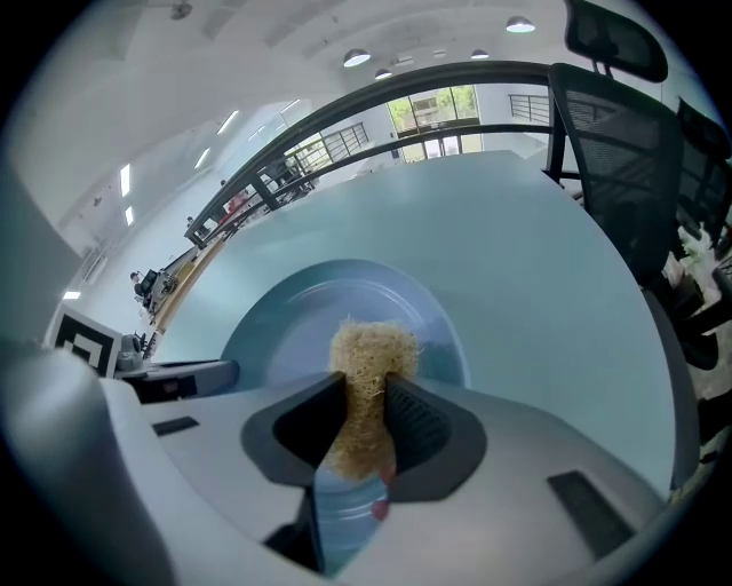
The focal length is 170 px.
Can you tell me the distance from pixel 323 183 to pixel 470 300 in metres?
4.207

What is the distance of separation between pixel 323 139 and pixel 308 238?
512.8 cm

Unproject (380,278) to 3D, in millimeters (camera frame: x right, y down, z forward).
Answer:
(14, -5, 161)

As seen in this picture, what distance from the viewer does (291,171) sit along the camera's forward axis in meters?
2.819

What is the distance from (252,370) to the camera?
0.537 ft

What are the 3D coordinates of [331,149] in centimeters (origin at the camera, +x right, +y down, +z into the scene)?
(-93.2, -368.0, 389.5)

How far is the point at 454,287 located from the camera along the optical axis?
0.492ft

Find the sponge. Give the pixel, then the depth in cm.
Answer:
(373, 349), 10.7 cm

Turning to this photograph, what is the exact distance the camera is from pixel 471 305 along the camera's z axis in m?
0.134

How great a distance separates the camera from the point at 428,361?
0.381 ft

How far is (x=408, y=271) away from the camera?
0.183 meters

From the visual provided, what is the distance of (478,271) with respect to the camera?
150 millimetres

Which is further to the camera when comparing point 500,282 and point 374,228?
point 374,228

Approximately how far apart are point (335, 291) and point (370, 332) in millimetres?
89

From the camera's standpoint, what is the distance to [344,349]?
10.8 cm

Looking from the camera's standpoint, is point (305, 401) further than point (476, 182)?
No

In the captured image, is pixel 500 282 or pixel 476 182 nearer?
pixel 500 282

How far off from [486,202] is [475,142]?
6594mm
